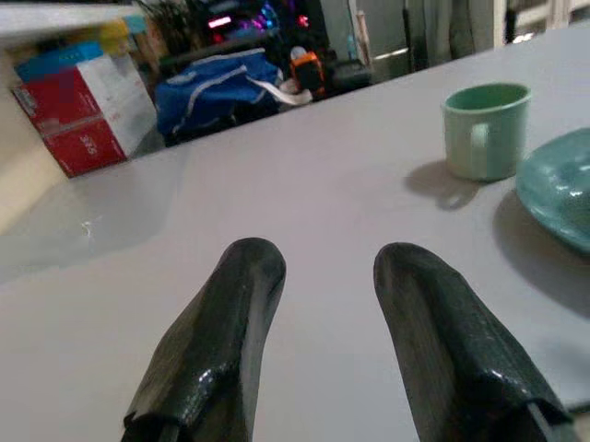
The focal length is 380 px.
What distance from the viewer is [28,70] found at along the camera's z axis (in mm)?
765

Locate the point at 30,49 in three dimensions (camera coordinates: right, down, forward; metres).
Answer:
(-0.591, -0.376, 0.823)

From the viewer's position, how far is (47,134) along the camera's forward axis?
0.79 metres

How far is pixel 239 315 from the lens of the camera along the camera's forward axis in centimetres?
6.6

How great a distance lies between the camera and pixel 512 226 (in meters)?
0.31

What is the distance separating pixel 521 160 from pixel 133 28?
0.89 metres

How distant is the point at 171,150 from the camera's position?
2.513 ft

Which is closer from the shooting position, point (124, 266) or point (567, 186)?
point (567, 186)

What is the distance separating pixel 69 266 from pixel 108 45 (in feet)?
2.11

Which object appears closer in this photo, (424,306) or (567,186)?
(424,306)

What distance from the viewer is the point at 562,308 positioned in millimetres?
235

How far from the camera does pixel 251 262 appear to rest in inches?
3.28

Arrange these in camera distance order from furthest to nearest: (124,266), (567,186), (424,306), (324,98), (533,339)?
1. (324,98)
2. (124,266)
3. (567,186)
4. (533,339)
5. (424,306)

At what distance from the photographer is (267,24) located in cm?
121.6

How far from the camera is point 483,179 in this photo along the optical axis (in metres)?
0.37

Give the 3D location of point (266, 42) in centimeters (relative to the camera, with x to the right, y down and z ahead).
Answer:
(-8.8, -49.0, 103.5)

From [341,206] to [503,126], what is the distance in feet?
0.56

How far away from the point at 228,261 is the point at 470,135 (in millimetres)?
333

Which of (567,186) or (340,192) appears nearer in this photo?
(567,186)

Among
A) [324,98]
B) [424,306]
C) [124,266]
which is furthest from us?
[324,98]

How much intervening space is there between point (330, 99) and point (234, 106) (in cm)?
21.5

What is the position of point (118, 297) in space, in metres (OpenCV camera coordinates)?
(-0.181, 0.079, 0.374)

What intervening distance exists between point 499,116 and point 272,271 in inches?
12.74
